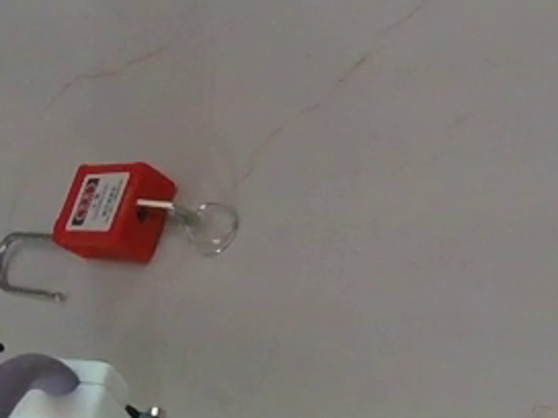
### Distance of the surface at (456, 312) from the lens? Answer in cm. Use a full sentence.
From the viewpoint of this photo, the surface at (456, 312) is 25.4 cm away.

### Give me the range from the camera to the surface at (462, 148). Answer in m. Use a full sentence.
The estimated depth of the surface at (462, 148) from the camera is 0.283 m.

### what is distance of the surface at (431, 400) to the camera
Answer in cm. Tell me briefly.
The surface at (431, 400) is at a depth of 24.5 cm.

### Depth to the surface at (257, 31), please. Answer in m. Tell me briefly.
The surface at (257, 31) sits 0.381 m from the camera.

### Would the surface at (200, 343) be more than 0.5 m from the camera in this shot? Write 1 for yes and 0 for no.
0

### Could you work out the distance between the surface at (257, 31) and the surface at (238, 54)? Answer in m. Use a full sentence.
The surface at (238, 54) lies at a distance from the surface at (257, 31) of about 0.013 m.

